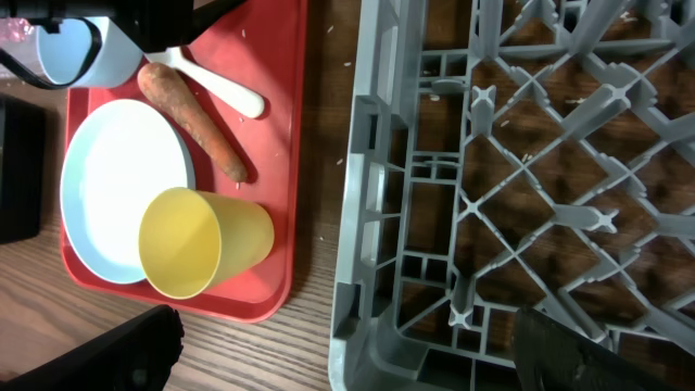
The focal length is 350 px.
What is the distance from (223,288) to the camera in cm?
32.5

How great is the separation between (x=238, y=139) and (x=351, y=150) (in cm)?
17.8

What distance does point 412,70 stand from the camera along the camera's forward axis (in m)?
0.239

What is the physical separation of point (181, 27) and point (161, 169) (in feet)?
0.553

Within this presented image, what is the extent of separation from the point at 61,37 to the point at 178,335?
1.412 ft

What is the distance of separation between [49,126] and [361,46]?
1.477 feet

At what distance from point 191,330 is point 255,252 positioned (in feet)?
0.459

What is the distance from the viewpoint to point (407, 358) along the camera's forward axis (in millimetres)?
221

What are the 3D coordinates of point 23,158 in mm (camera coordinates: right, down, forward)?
(-376, -43, 408)

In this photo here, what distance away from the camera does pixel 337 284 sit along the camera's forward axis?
179mm

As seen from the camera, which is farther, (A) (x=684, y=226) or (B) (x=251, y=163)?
(B) (x=251, y=163)

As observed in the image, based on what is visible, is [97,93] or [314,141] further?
[97,93]

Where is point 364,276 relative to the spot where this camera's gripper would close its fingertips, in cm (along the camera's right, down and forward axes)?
(1.1, 1.0, 9.9)

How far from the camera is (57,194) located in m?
0.423

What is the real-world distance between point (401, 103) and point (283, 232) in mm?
147

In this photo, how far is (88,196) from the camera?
1.276ft

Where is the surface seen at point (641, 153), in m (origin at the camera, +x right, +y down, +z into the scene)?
(0.183, -0.025, 0.215)

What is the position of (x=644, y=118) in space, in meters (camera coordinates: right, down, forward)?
(0.182, -0.046, 0.211)

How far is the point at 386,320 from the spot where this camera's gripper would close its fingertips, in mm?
150

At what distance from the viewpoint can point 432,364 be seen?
0.233m

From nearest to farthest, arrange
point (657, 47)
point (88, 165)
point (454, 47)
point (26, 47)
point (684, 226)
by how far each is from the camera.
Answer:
1. point (684, 226)
2. point (657, 47)
3. point (454, 47)
4. point (88, 165)
5. point (26, 47)

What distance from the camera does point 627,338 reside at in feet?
0.706

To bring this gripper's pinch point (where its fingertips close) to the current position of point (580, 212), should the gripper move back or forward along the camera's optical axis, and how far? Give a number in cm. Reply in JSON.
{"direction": "forward", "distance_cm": 6.6}

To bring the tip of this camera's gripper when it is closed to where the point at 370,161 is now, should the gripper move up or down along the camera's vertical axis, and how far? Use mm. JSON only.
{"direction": "up", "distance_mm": 52}

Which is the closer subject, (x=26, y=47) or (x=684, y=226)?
(x=684, y=226)

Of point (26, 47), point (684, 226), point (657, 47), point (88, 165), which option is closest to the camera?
point (684, 226)

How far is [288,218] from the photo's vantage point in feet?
0.988
